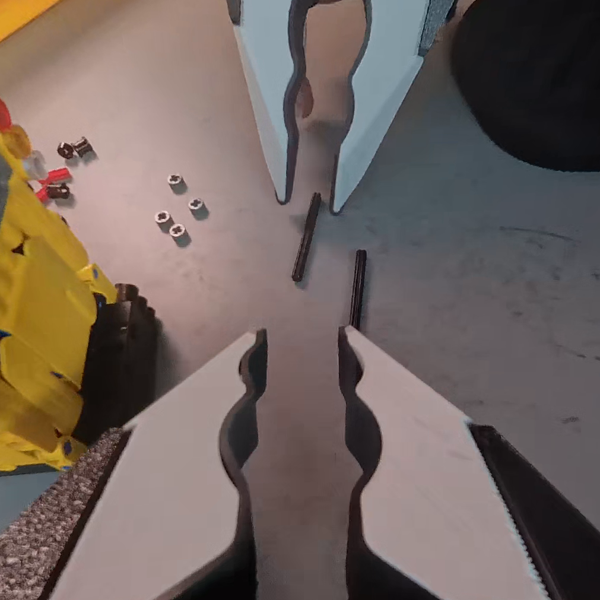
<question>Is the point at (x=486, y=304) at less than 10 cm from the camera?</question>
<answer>nope</answer>
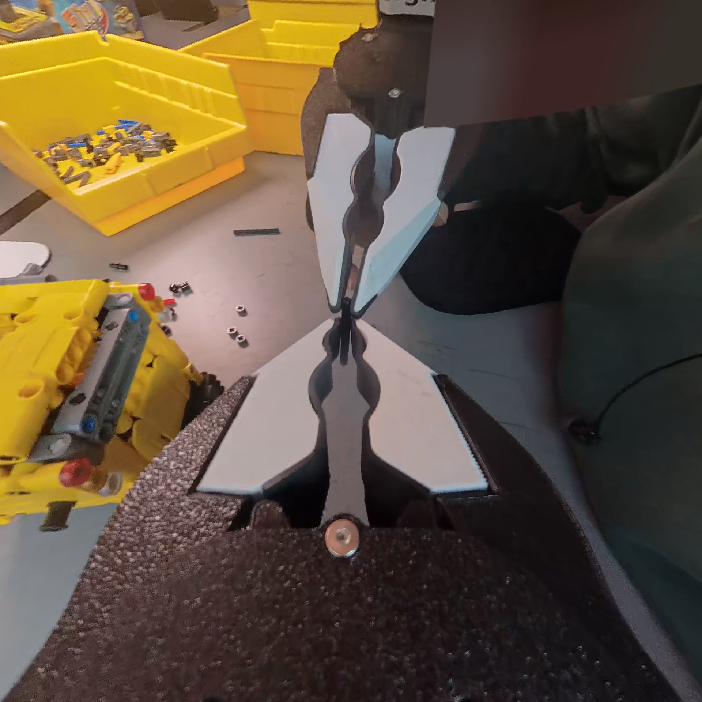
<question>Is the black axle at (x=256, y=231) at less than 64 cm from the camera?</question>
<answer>yep</answer>
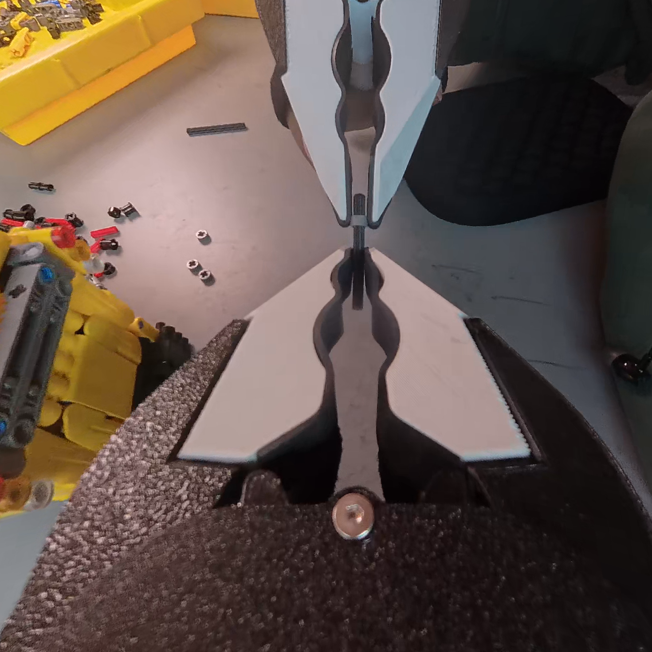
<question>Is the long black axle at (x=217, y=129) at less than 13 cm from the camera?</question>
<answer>nope</answer>
